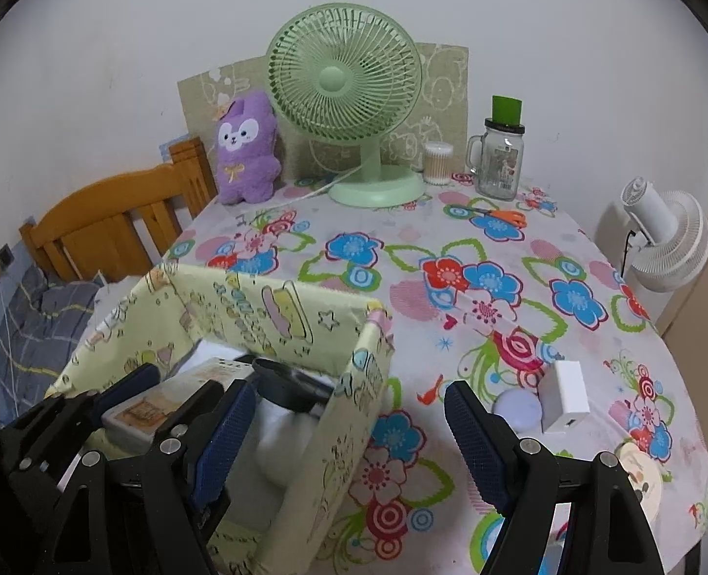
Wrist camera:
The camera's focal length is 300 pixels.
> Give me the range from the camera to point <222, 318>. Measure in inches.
9 inches
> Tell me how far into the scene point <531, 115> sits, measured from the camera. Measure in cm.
48 centimetres
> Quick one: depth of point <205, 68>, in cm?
44 centimetres
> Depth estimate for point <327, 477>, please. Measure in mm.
107 millimetres
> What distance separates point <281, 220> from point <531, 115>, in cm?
56 centimetres
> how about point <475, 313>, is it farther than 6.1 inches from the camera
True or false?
true
